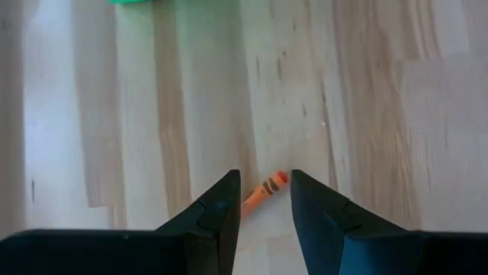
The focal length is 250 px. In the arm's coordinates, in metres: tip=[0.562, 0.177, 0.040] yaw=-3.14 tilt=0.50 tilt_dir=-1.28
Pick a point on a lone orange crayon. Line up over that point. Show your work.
Lone orange crayon: pixel (265, 189)
Spot straight below the gripper: (272, 179)
Gap right in the image ≈ -0.004 m
Gap up in the image ≈ -0.006 m
Image right, in the arm's axes = (cos(yaw), sin(yaw)) = (cos(-3.14), sin(-3.14)) = (-1.000, -0.002)
Image up, in the arm's axes = (-sin(yaw), cos(yaw)) = (0.002, -1.000)
Move = gap right * image right + gap up * image up = -0.004 * (-1.000, -0.002) + (-0.006) * (0.002, -1.000) = (0.004, 0.006) m
Target = tip + move = (0.562, 0.177) + (0.004, 0.006) = (0.566, 0.183) m
Length of the move = sqrt(0.004^2 + 0.006^2) = 0.007 m
Lined up before the move (within 0.02 m)? 0.007 < 0.02, so yes
